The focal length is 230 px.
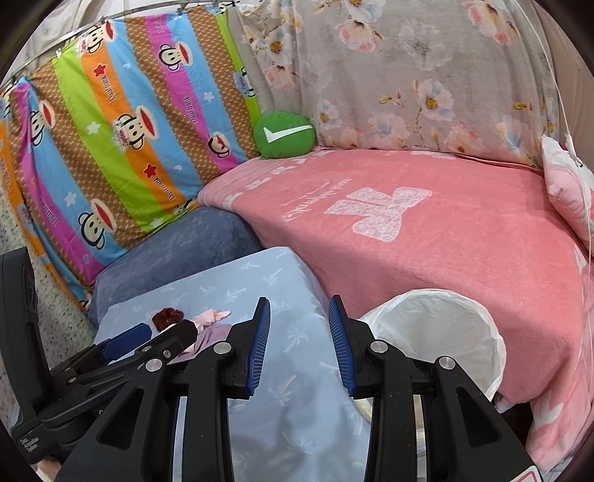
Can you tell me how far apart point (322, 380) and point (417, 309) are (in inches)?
8.36

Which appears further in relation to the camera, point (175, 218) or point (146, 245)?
point (175, 218)

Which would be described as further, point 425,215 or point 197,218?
point 197,218

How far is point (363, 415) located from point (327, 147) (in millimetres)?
1283

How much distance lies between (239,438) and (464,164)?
995 mm

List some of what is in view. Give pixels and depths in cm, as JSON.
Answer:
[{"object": "blue pillow", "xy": [179, 252], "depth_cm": 77.3}, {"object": "basket", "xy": [427, 326], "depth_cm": 37.7}]

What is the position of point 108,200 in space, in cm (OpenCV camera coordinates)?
(-84.2, -21.6, 74.6)

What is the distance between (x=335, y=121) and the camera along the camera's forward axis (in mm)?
1039

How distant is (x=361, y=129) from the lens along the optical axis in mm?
996

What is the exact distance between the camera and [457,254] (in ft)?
1.181

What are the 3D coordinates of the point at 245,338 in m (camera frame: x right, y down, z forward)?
(-0.022, 0.037, 0.088)

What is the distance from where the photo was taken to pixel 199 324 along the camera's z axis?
0.392 metres

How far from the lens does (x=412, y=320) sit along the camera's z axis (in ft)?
1.247

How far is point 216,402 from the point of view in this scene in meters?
0.055

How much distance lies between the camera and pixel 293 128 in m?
1.176

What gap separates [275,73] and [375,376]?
1.379 meters

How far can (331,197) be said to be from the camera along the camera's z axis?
65.9 cm

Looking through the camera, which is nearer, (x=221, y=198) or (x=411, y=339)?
(x=411, y=339)
